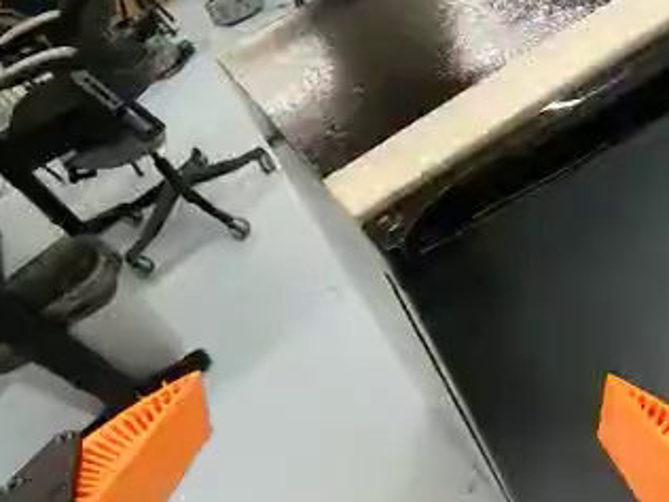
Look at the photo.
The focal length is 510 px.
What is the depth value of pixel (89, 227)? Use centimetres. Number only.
219.4
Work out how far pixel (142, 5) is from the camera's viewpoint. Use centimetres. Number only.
402.1
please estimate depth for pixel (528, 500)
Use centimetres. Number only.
49.0
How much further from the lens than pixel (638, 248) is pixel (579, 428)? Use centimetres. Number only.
11.9
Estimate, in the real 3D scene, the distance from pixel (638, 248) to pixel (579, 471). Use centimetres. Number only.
30.1
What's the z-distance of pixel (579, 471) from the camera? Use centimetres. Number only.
50.4
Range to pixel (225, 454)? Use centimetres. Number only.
117.8
